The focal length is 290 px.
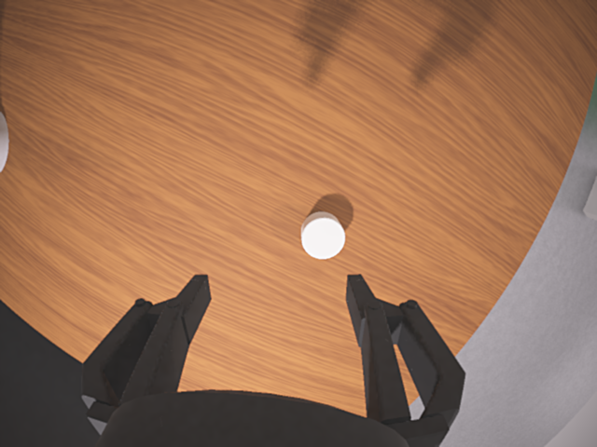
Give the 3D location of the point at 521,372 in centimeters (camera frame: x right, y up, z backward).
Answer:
(164.9, -110.5, -153.3)

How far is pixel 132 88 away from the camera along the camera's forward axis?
0.744 feet

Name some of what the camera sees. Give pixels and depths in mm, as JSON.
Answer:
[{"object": "cylinder", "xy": [322, 235], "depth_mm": 247}]

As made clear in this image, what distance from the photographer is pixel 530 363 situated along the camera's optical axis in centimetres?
151.4

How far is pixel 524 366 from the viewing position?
1515mm

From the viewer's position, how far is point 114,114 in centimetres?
23.2

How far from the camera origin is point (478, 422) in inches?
65.57

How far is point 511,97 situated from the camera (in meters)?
0.24

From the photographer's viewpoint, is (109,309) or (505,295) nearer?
(109,309)

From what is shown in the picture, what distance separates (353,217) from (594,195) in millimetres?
1954

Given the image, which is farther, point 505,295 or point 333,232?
point 505,295

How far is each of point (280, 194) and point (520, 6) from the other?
35.7 centimetres

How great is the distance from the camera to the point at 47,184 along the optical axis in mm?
247

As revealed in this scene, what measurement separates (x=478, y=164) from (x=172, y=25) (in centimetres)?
32.7

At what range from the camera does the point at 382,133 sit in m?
0.25

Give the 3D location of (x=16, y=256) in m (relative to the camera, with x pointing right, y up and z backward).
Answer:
(-0.385, -0.045, -0.269)

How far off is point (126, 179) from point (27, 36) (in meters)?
0.25
